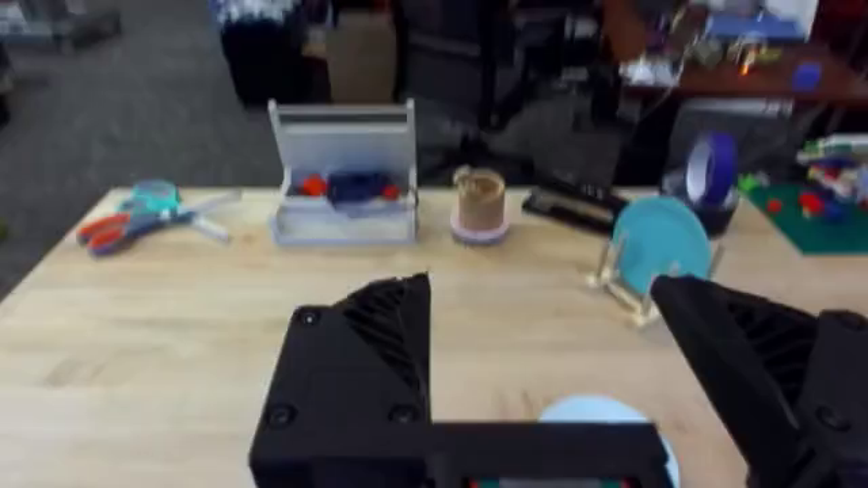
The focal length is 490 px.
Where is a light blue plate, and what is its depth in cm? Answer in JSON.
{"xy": [658, 224], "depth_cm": 50.4}
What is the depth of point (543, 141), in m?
2.705
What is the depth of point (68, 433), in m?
0.432
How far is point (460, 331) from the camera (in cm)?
52.1
